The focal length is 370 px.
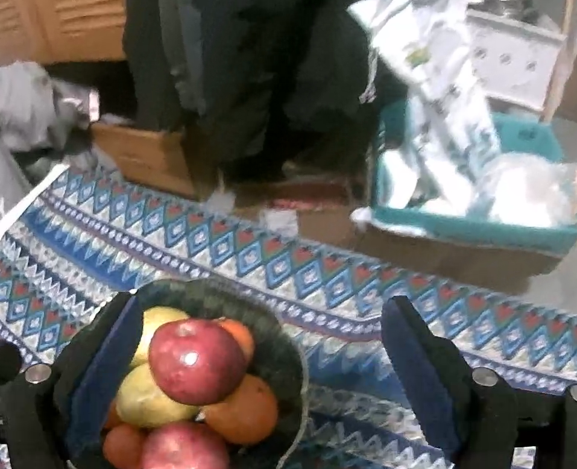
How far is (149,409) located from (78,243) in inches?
11.47

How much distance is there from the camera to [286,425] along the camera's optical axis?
0.940ft

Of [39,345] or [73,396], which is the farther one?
[39,345]

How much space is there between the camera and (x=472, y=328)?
34.7 cm

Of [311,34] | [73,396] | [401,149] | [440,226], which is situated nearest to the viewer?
[73,396]

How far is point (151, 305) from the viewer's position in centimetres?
37.0

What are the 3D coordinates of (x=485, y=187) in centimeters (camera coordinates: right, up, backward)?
(30.3, 6.6, -50.9)

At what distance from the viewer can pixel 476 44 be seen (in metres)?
0.559

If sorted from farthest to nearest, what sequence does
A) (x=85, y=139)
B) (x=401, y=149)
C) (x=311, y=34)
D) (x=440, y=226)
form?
(x=85, y=139) > (x=401, y=149) > (x=311, y=34) > (x=440, y=226)

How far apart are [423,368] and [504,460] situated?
0.114 feet

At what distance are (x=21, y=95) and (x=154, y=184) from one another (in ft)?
1.448

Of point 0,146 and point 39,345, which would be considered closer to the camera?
point 39,345

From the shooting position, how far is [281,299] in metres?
0.401

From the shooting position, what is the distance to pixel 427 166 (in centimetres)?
53.2

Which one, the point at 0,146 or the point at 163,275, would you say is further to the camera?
the point at 0,146

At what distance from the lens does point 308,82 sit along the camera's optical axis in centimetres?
60.4

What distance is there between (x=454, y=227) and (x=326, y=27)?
1.173 feet

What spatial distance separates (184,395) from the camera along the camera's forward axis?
0.246 meters

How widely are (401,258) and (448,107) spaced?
0.798ft

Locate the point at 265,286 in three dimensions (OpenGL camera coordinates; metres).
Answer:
(-0.025, -0.057, -0.410)

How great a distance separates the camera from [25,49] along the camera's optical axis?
2.463 ft

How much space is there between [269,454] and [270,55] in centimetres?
51.8

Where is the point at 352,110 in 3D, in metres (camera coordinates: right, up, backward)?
(0.107, 0.200, -0.579)
